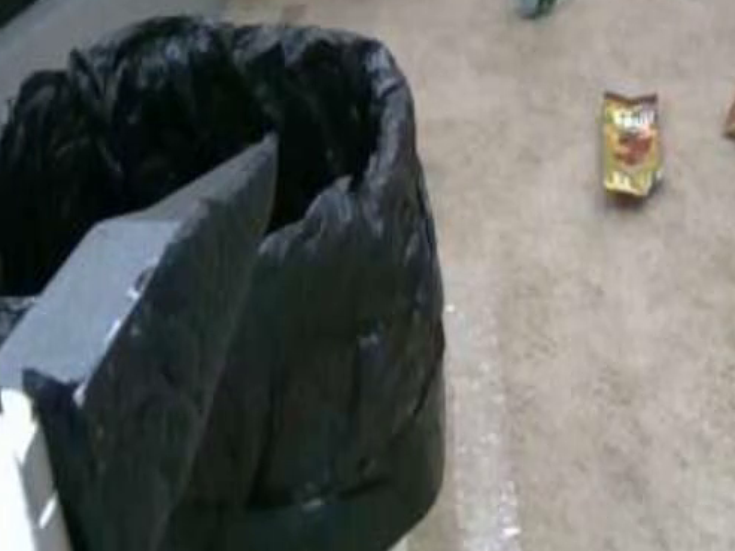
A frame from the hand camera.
Depth comparison of the spot at column 515, row 335 and the spot at column 246, row 446: the farther is the spot at column 515, row 335.
Taking depth into account, the spot at column 246, row 446 and the spot at column 515, row 335 are 0.393 m apart.
From the viewpoint, the spot at column 676, row 341 is farther than the spot at column 395, row 404 by approximately 0.266 m.
